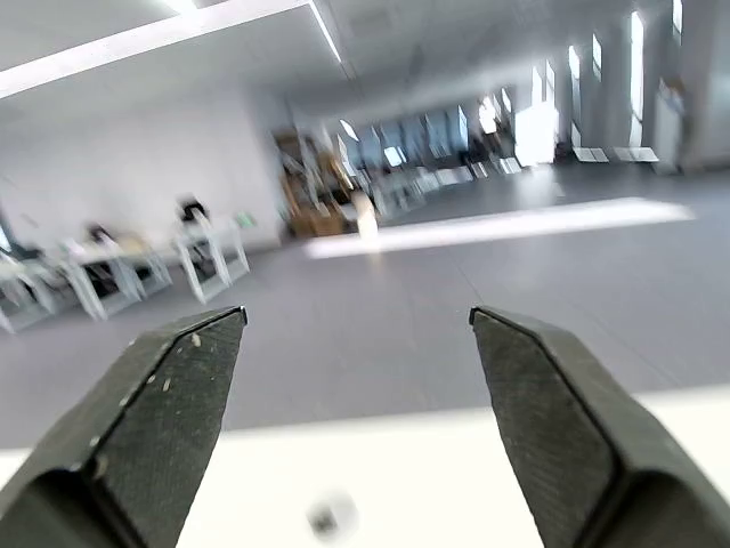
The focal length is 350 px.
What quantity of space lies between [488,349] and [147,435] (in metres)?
0.08

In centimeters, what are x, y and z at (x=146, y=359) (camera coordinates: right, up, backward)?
(-4.1, -1.2, -6.6)

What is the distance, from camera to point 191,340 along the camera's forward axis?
0.248ft

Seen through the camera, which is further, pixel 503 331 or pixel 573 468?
pixel 503 331

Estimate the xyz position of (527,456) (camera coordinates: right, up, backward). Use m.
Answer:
(0.034, -0.033, -0.072)

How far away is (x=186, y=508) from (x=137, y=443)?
2.3cm

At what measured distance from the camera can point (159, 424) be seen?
63 mm

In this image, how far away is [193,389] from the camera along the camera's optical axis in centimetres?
7.5

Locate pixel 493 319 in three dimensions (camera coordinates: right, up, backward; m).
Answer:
(0.034, -0.006, -0.090)

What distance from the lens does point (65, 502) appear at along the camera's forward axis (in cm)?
4.9

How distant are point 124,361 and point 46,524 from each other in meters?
0.03

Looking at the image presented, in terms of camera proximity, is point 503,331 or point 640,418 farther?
point 503,331

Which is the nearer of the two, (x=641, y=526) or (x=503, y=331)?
(x=641, y=526)

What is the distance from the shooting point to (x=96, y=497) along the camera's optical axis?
0.163 feet

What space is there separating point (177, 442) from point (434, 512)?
39.5cm

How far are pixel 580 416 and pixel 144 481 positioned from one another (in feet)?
0.24

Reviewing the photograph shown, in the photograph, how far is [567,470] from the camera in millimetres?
59

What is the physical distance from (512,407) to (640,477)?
0.03 metres

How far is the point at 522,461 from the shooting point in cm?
7.4

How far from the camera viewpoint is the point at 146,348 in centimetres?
6.9

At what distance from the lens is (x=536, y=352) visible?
0.07 metres
